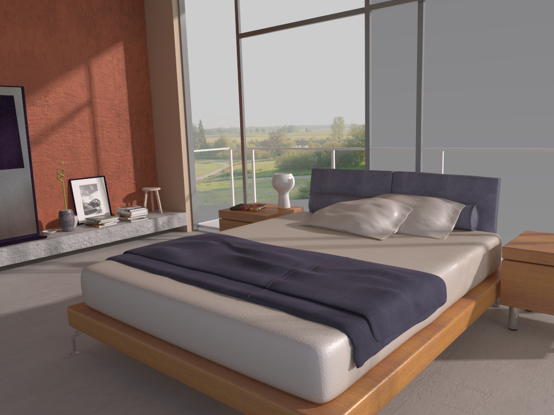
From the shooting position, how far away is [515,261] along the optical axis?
3.01m

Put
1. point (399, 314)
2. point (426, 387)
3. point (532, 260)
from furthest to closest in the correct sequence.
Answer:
point (532, 260) > point (426, 387) > point (399, 314)

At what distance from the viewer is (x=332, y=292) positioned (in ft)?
7.29

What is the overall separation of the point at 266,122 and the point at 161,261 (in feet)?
68.3

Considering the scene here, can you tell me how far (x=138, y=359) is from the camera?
2489 mm

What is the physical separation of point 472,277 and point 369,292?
1064 millimetres

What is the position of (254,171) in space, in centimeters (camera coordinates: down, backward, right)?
(-51, -668, -32)

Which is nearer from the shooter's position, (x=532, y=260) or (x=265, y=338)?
(x=265, y=338)

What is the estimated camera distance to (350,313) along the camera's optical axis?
2028 mm

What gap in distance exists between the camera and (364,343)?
1913 millimetres

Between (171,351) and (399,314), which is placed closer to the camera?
(399,314)

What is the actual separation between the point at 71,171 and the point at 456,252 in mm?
4605

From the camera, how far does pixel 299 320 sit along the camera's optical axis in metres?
1.99

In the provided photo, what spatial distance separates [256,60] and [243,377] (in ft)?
72.3

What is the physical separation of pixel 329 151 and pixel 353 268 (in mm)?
21830

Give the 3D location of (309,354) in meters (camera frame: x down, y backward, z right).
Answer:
(0.55, -1.79, 0.12)

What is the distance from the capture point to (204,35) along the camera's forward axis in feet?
72.6

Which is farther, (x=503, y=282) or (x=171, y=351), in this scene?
(x=503, y=282)

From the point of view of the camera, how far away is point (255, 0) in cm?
2227

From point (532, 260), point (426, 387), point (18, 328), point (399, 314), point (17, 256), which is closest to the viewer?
point (399, 314)

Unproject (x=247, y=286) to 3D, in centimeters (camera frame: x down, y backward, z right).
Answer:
(39, -238, -15)

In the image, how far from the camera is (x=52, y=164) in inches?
219

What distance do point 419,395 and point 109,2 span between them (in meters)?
5.68
